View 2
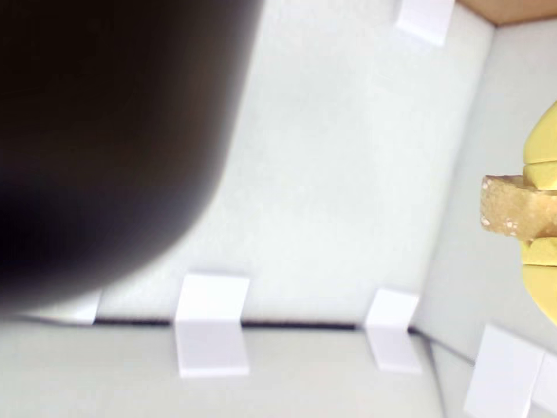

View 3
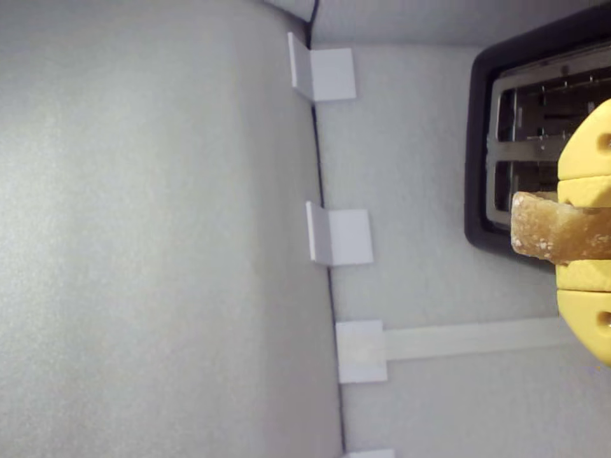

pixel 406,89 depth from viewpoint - 68.7 centimeters
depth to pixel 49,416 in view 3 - 31.2 centimeters
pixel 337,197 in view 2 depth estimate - 50.8 centimeters
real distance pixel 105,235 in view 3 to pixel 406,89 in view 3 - 47.7 centimeters
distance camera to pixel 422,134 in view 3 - 67.5 centimeters
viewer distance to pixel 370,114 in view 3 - 67.1 centimeters
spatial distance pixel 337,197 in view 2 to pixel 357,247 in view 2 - 8.0 centimeters
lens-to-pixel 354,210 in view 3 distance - 63.3 centimeters
